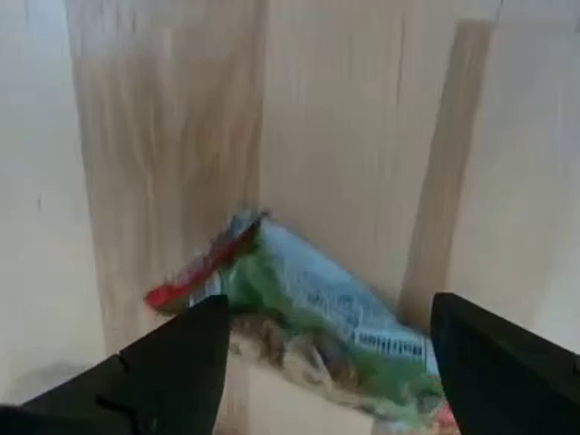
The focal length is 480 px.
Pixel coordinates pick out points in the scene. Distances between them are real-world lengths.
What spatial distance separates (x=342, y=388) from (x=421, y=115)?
0.07m

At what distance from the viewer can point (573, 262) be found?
0.456 ft

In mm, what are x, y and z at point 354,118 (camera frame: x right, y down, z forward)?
(16, -25, 122)

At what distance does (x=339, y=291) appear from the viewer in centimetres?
13.3

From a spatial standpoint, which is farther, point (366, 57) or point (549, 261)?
point (549, 261)

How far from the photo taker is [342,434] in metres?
0.17

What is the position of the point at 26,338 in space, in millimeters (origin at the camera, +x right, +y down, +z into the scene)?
(-84, 38, 150)

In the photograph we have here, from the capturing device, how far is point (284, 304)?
129 millimetres

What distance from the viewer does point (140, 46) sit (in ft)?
0.38

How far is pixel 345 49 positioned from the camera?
0.378 feet

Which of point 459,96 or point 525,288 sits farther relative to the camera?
point 525,288

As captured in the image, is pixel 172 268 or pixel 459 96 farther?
pixel 172 268

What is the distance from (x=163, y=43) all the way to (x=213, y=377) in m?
0.08

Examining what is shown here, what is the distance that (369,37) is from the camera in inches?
4.49

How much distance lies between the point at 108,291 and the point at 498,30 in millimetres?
126

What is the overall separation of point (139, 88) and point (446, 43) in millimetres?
74

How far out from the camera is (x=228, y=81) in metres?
0.12

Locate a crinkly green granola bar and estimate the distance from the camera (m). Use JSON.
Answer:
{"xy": [316, 319], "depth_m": 0.128}
